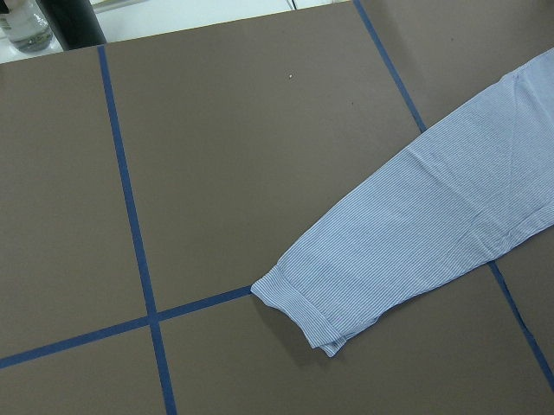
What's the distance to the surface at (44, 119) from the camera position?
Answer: 0.524 meters
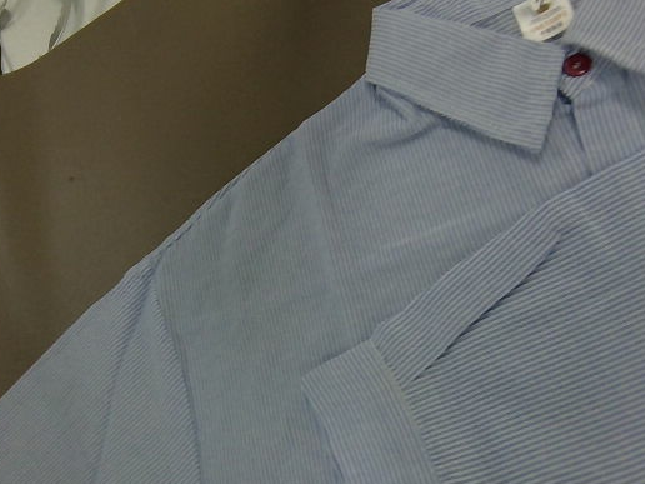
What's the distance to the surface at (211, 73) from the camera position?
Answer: 0.384 meters
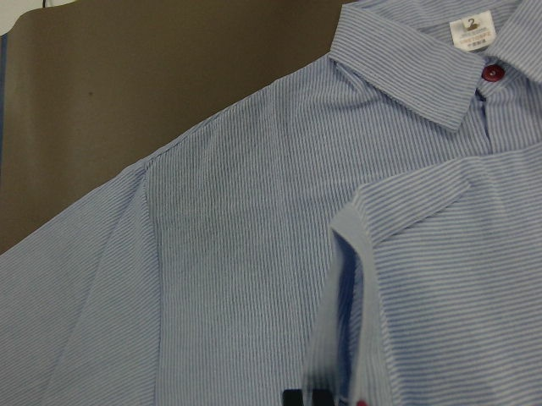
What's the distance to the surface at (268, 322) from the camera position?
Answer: 0.268 meters
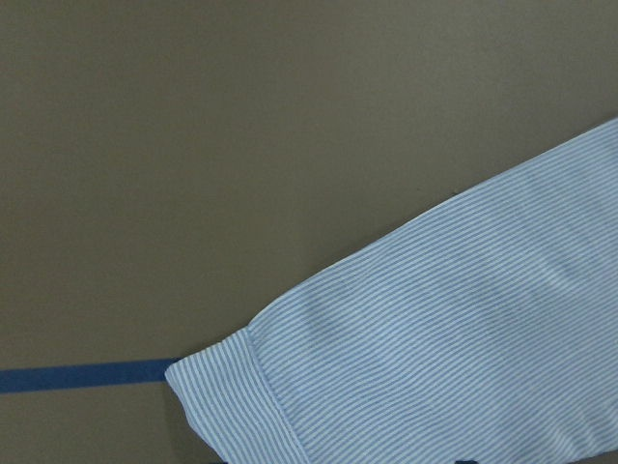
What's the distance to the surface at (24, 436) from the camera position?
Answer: 0.190 meters
